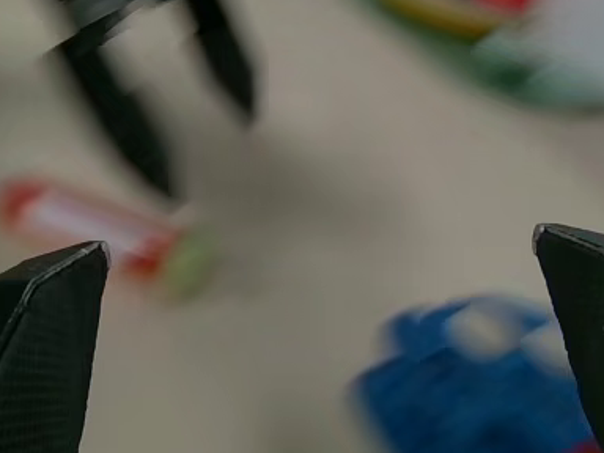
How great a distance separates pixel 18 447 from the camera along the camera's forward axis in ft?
0.210

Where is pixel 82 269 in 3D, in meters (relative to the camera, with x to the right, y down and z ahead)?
(-0.032, 0.006, 0.089)

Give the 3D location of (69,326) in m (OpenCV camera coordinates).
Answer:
(-0.031, 0.013, 0.081)

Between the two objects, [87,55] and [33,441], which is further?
[87,55]

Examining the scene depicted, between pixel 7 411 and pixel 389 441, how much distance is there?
0.714 ft

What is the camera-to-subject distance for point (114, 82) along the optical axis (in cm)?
22.6

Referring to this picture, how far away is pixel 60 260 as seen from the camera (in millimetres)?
83

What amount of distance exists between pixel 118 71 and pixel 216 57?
0.073 meters

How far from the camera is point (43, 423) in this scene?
0.070 meters

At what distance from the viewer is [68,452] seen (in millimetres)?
79

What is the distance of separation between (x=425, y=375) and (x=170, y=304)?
117 millimetres

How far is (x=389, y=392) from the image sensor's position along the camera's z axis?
265 mm

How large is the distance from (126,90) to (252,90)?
0.283 feet

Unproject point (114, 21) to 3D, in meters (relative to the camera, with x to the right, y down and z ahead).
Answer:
(-0.069, -0.076, 0.222)

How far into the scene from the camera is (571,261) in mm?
92

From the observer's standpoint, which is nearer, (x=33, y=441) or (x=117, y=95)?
(x=33, y=441)

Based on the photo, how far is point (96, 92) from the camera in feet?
0.737

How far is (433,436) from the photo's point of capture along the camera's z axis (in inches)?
9.17

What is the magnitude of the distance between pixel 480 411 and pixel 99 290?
181mm

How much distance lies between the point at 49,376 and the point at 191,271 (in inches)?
8.90
